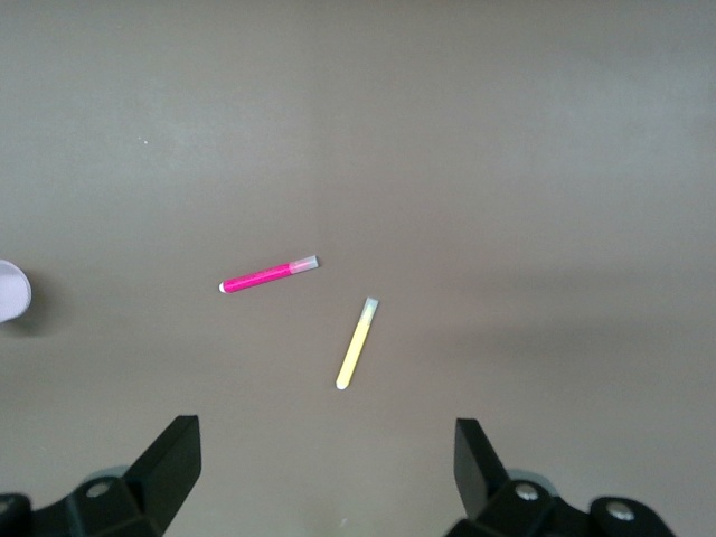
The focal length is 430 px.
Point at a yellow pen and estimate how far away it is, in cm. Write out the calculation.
Location: (357, 344)
Endpoints: (340, 388), (373, 299)
Size in pixels = √((373 - 340)² + (388 - 299)²) = 95 px
Physical size ≈ 13.3 cm
Distance = focal length × physical size / size in pixels = 430 × 13.3 / 95 = 60.2 cm
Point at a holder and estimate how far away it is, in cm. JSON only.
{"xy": [11, 292], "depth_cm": 55.1}
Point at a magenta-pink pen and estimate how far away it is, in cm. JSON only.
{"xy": [269, 273], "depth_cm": 57.0}
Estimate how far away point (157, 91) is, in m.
0.532
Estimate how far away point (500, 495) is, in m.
0.105
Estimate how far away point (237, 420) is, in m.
0.612
